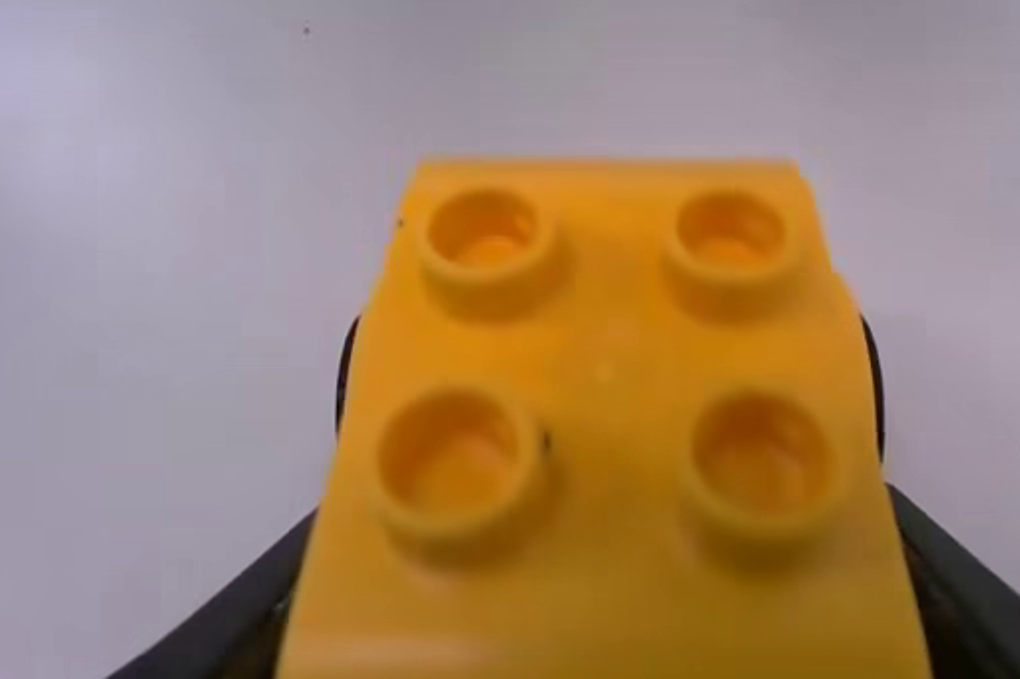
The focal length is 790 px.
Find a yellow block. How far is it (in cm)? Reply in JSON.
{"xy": [604, 504], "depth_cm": 6.0}
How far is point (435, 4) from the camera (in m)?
0.182
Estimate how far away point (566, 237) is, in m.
0.074
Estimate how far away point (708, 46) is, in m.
0.166
